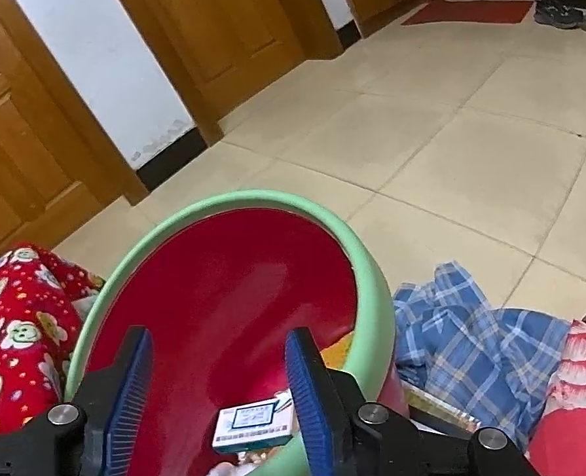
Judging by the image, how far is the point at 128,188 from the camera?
1673 millimetres

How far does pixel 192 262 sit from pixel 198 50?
1.81 metres

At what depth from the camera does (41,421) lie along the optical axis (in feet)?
0.22

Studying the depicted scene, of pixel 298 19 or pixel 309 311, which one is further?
pixel 298 19

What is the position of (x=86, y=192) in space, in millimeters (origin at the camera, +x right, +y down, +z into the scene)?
(-976, -220, 1741)

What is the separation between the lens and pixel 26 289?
12.75 inches

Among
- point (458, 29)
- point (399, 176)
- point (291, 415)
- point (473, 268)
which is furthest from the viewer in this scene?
point (458, 29)

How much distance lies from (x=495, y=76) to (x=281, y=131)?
0.92 m

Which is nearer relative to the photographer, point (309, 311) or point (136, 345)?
point (136, 345)

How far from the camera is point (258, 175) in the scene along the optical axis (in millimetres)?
1475

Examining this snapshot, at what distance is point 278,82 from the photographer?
6.950 feet

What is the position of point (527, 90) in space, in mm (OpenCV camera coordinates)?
(868, -514, 1216)

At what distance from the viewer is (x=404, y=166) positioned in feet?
3.90

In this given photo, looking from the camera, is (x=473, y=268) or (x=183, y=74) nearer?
(x=473, y=268)

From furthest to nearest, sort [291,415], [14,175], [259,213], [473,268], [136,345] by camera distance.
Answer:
[14,175] > [473,268] > [291,415] > [259,213] > [136,345]

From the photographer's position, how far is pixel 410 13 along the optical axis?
225.4cm

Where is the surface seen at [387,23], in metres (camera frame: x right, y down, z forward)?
(0.637, -1.315, 2.238)

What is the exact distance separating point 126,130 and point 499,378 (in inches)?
63.04

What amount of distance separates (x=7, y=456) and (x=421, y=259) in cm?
93.2

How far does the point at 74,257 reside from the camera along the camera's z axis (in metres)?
1.60

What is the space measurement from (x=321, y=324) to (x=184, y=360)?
137 mm

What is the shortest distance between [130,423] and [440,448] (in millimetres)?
73

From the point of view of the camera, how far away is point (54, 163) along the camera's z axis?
5.260 feet
